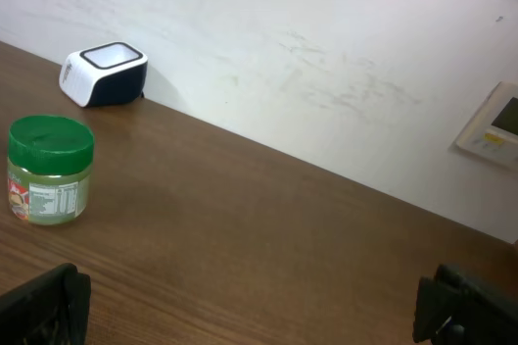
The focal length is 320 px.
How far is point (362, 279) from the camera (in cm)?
39.3
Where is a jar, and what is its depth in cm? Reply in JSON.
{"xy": [51, 140], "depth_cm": 26.7}
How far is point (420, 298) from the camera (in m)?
0.092
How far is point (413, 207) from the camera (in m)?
0.639
